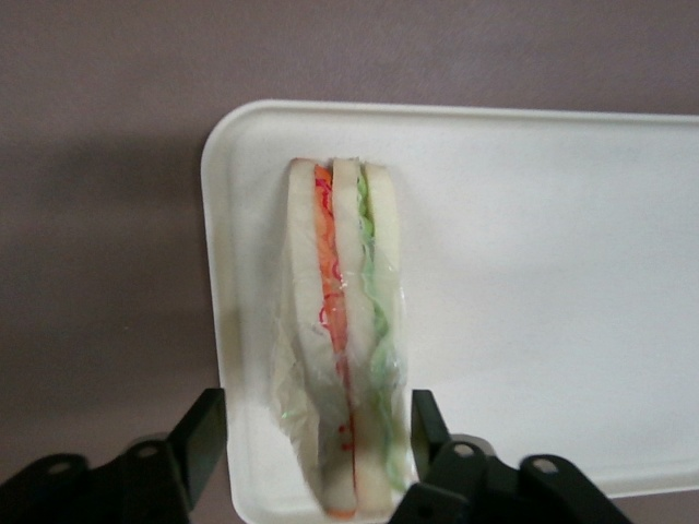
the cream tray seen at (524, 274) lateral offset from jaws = right by 115 mm
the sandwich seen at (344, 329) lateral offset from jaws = right by 9 mm
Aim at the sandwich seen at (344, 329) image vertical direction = up
